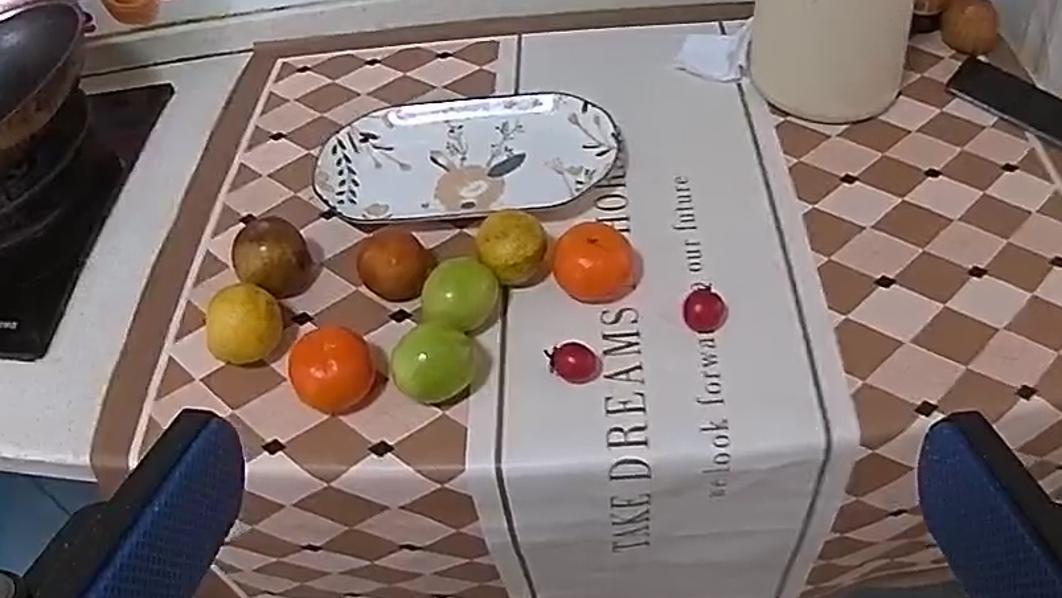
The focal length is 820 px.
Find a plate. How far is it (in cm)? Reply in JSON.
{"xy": [470, 159], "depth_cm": 74.5}
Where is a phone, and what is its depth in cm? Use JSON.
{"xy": [978, 81], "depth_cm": 77.5}
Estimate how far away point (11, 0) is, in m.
0.86
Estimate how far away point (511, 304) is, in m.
0.62
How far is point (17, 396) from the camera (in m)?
0.57
